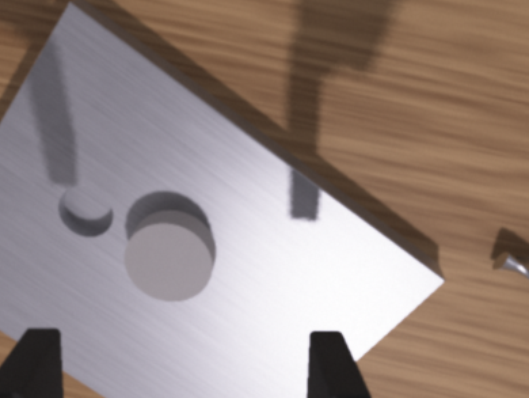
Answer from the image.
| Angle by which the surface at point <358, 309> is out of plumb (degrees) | 90 |
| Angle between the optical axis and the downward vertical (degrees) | 25 |
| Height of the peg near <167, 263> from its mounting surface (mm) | 11 |
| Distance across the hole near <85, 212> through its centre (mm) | 22 |
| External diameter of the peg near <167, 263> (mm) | 33 |
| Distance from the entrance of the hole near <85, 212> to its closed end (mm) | 6 |
